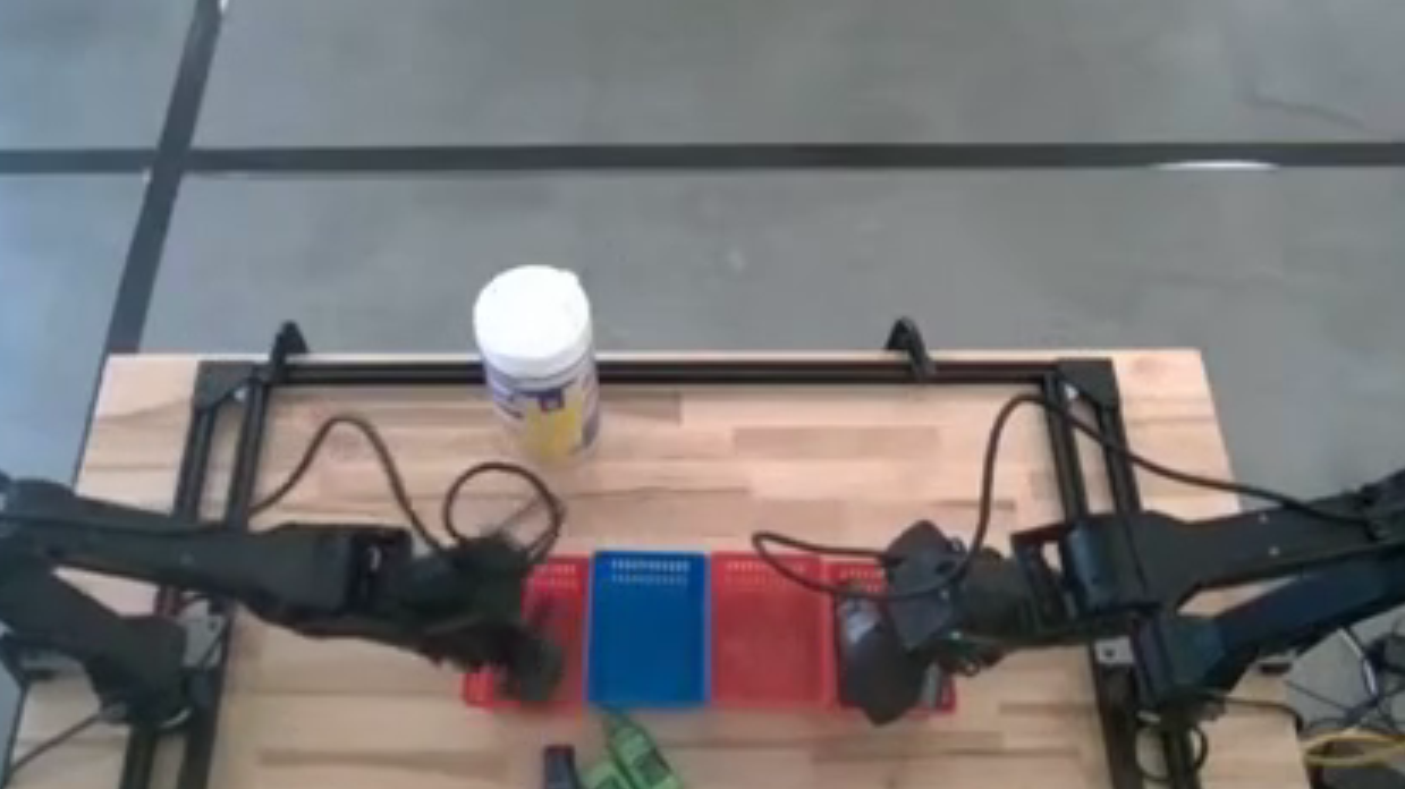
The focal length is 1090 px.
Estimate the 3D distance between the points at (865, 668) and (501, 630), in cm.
28.9
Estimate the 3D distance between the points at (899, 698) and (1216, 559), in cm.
23.5
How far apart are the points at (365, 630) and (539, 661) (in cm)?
14.1
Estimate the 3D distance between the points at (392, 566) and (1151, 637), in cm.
63.1
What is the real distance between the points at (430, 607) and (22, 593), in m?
0.289
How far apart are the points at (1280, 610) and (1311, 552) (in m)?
0.177
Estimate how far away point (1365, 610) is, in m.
0.775
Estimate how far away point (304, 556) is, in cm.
74.9
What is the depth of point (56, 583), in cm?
80.4
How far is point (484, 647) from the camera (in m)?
0.867
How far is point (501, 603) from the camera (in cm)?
77.3
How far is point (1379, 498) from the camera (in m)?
0.674
